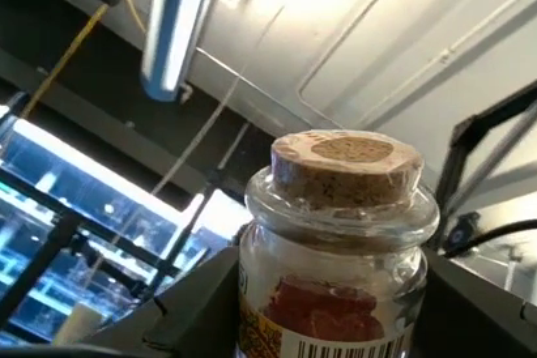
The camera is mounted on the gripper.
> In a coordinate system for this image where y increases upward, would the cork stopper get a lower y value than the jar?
no
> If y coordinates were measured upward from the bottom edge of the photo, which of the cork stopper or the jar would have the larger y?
the cork stopper
